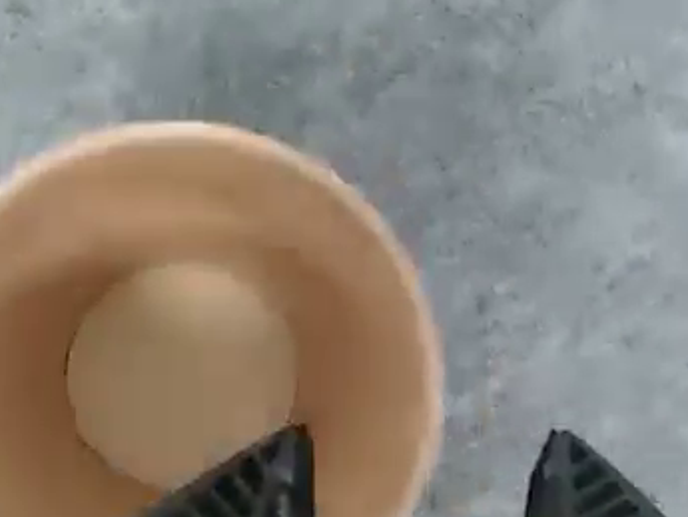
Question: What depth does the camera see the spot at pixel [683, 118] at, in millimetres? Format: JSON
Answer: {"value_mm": 230}

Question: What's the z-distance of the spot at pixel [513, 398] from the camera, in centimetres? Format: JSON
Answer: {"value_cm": 21.6}

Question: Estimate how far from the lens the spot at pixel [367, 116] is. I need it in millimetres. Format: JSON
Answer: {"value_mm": 219}

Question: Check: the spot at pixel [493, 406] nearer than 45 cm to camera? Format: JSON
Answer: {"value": true}

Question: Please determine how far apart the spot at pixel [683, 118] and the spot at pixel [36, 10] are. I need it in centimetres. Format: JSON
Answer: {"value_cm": 15.8}

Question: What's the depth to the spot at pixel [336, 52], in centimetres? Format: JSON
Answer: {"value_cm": 22.0}

